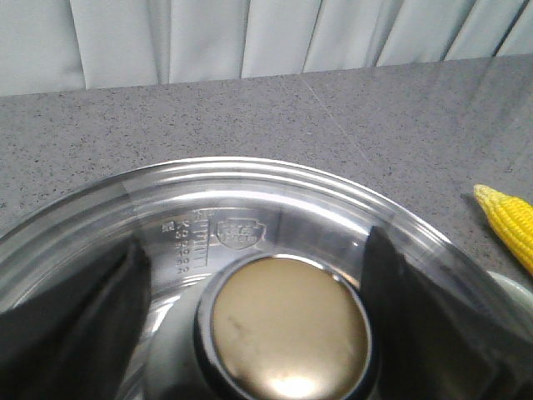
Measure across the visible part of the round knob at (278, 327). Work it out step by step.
Physical span ≈ 4.0 cm
Endpoints: (197, 327), (369, 327)
Span in pixels = 369 - 197 = 172 px
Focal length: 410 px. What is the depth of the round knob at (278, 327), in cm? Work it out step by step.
Distance from the camera = focal length × physical span / span in pixels = 410 × 4.0 / 172 = 9.5 cm
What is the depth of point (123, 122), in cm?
43.8
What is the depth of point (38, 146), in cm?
39.4
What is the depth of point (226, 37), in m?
0.501
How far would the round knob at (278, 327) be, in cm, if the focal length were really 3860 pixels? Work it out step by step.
Distance from the camera = focal length × physical span / span in pixels = 3860 × 4.0 / 172 = 89.8 cm
